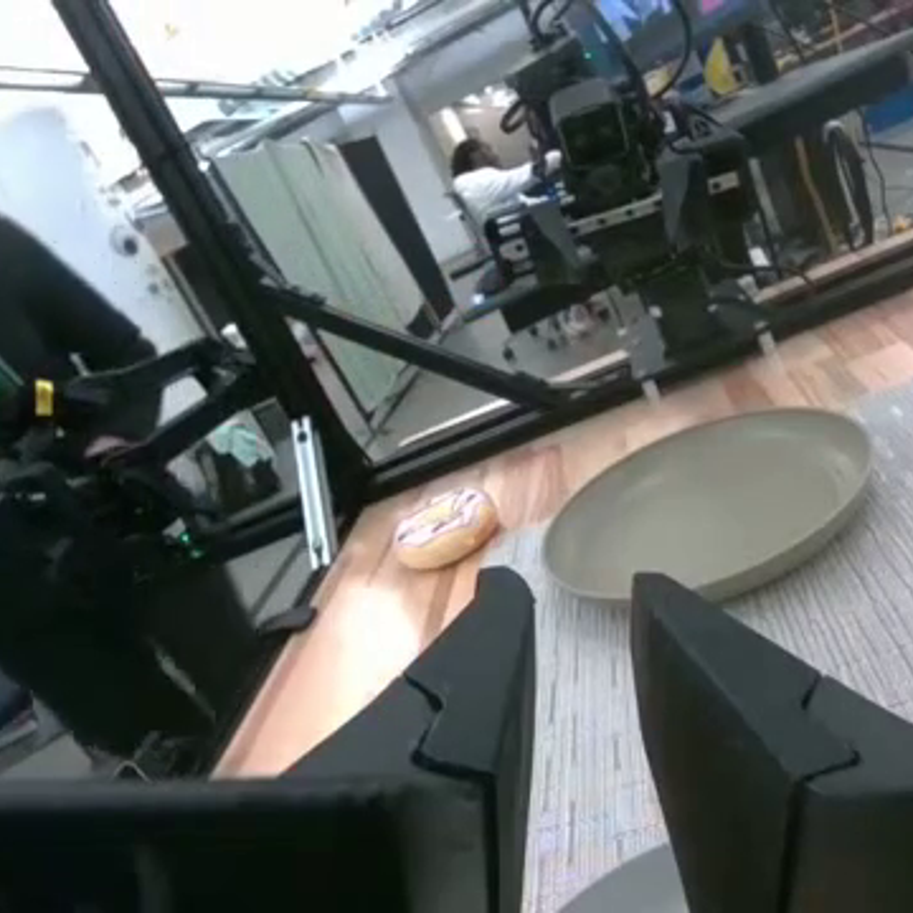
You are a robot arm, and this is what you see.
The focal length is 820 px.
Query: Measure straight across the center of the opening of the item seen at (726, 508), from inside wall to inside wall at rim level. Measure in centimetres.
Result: 18.6
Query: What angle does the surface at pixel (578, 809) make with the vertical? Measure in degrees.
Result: 88
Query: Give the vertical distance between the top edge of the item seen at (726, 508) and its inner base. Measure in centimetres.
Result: 1.8
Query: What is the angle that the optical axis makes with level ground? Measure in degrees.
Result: 18
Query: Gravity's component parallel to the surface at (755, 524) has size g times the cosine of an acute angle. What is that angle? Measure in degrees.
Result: 88
